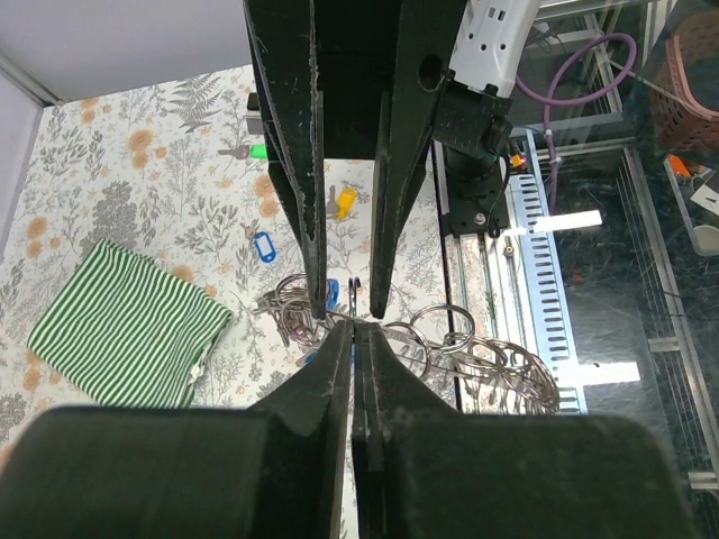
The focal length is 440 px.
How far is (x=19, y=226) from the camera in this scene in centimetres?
72.1

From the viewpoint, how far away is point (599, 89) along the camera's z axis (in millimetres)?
589

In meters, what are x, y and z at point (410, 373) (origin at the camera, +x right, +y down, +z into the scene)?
(0.010, 0.021, 0.095)

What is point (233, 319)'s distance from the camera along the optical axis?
0.58 meters

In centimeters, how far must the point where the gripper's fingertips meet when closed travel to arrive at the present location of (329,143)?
8.4

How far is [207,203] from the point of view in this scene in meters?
0.65

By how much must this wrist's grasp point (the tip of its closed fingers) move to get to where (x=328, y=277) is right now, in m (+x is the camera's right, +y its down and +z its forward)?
(-0.040, -0.015, 0.421)

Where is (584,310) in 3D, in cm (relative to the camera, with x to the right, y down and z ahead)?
(25.1, 4.0, 49.0)

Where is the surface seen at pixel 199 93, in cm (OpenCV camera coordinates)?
(-27.7, -30.9, 73.7)

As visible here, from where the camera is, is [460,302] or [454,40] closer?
[454,40]

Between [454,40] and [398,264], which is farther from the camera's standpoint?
[398,264]

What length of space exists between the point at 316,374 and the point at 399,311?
44.6 centimetres

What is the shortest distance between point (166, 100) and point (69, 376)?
18.62 inches

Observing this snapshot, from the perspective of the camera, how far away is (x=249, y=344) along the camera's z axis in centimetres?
56.2

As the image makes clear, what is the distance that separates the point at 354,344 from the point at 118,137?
794 millimetres

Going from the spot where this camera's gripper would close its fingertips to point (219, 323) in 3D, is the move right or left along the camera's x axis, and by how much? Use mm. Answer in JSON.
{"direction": "left", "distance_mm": 177}

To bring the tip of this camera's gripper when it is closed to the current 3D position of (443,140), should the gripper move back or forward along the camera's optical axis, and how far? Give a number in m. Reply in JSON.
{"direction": "forward", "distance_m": 0.330}

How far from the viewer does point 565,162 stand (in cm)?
55.7

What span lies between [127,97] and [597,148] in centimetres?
77.1

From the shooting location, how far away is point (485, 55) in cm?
42.5

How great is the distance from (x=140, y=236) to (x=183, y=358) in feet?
0.74

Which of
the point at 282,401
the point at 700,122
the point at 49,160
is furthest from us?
the point at 49,160

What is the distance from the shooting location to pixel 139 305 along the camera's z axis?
604mm

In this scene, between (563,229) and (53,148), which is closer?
(563,229)

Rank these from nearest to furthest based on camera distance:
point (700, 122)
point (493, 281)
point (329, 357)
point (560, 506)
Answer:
point (560, 506), point (329, 357), point (493, 281), point (700, 122)

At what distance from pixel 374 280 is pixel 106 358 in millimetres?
576

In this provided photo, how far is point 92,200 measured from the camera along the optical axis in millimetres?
706
